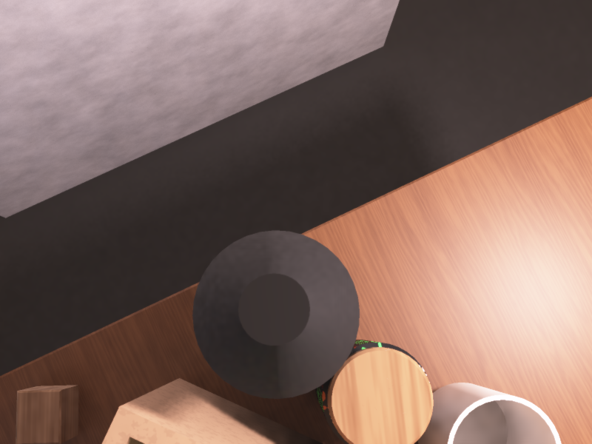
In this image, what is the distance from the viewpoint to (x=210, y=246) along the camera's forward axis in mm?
1233

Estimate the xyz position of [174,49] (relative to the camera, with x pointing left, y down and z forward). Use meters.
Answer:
(0.155, -0.219, 0.912)

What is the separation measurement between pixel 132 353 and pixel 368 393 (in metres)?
0.235

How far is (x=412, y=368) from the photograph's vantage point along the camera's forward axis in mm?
456

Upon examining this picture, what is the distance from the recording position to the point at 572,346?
60.8cm

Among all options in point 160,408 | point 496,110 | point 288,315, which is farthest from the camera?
point 496,110

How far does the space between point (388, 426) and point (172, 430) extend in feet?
0.469

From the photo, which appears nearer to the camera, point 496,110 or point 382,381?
point 382,381

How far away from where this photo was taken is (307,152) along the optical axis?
1260 millimetres

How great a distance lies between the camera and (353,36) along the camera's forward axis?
1.170 metres

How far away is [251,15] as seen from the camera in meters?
0.922

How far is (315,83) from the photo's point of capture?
127.9 cm

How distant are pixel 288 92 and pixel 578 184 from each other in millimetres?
725

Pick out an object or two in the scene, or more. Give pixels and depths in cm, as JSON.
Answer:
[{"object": "block", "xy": [46, 414], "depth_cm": 54.6}, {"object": "bottle", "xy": [276, 314], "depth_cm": 30.0}]

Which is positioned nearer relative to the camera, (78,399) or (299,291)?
(299,291)

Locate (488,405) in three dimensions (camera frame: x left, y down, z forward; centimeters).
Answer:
(-15.9, 15.3, 59.6)

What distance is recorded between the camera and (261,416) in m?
0.592

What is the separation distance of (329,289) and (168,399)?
0.585 feet
